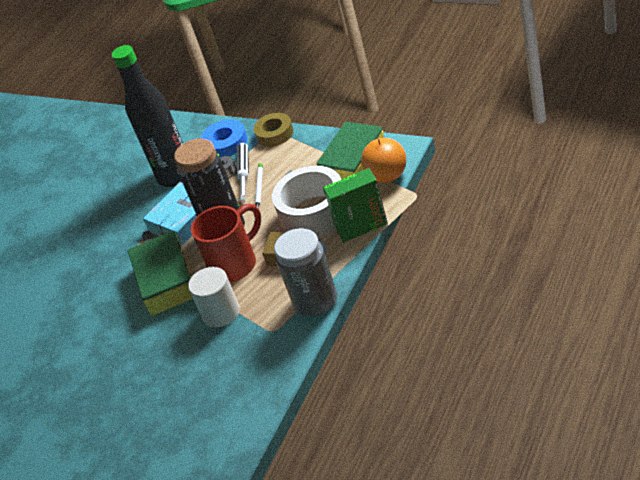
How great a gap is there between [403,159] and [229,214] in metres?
0.256

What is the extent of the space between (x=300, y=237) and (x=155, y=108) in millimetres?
358

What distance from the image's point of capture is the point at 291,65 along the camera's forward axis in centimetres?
300.1

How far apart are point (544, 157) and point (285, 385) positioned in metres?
1.355

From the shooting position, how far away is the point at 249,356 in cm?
136.2

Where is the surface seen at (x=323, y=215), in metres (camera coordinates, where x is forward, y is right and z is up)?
(1.462, 0.005, 0.033)

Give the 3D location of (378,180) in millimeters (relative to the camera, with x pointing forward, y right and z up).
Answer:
(1515, 82, 84)

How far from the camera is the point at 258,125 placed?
1.672 metres

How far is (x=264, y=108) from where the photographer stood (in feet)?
9.471

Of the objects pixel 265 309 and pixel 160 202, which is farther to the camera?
pixel 160 202

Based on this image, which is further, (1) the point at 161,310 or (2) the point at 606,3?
(2) the point at 606,3

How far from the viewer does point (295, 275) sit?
1.326 m

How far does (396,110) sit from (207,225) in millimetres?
1359

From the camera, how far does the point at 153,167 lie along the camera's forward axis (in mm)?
1627

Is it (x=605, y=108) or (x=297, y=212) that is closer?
(x=297, y=212)

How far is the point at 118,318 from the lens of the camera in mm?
1467

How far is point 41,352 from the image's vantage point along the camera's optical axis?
145.5 cm
